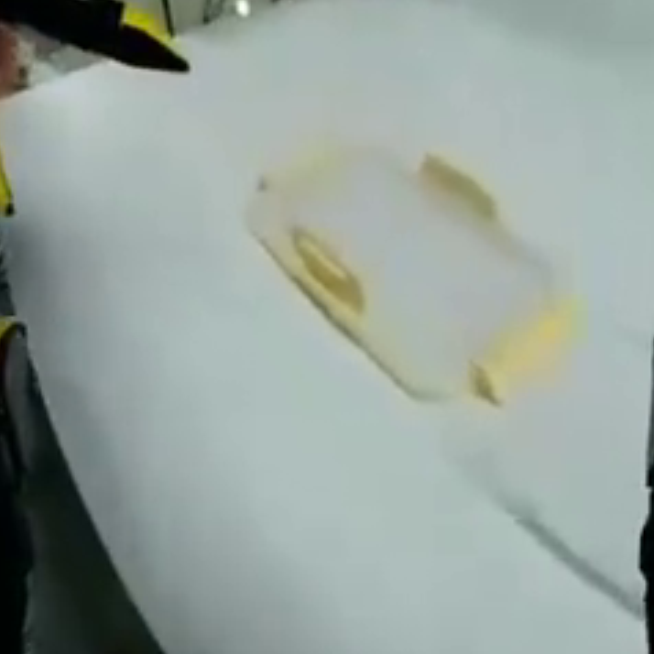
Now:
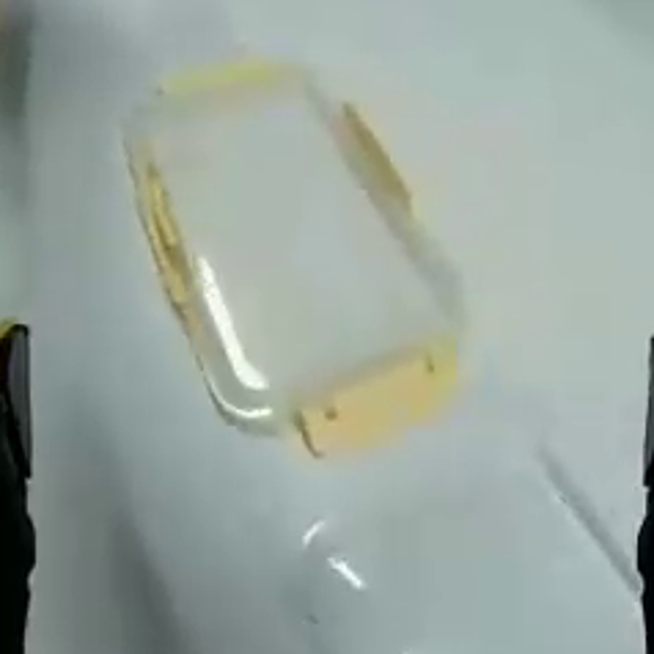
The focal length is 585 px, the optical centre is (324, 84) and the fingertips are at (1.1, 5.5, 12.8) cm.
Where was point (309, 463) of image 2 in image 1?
[491, 411]
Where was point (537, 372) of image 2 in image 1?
[630, 312]
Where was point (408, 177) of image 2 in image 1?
[492, 193]
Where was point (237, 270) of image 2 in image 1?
[391, 289]
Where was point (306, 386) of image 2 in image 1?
[470, 361]
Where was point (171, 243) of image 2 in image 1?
[339, 279]
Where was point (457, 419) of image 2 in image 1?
[586, 359]
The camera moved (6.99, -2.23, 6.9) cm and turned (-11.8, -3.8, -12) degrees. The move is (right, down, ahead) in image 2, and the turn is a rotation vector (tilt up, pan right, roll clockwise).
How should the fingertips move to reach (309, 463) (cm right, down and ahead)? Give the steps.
Same point in image 1: (491, 411)
Lens distortion: large, but it has little effect on this depth
Corrected for the turn = (491, 411) rotated by (11.8, 3.8, 12) degrees = (461, 300)
Shift in y = 300 - 463 = -163 px
Pixels from centre = 300 - 84 = 216 px
Depth = (focal length * move down - pixels from centre * move ahead) / shift = (585 * (-2.23) - 216 * 6.9) / (-163) = (-1304.55 - 1490.4) / (-163) = -2794.95 / (-163) = 17.1 cm
Right of the camera: about -0.5 cm
Down from the camera: about 13.1 cm
From the fingertips = (right, down, depth) - fingertips = (-0.5, 13.1, 17.1) - (1.1, 5.5, 12.8) = (-1.6, 7.6, 4.3) cm
Between the fingers? no
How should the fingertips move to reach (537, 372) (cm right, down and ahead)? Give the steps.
Same point in image 1: (630, 312)
Lens distortion: too large to triangulate
Depth: about 20.5 cm
Right of the camera: about 8.6 cm
Down from the camera: about 11.7 cm
From the fingertips = (right, down, depth) - fingertips = (8.6, 11.7, 20.5) - (1.1, 5.5, 12.8) = (7.5, 6.2, 7.7) cm
Between the fingers? no
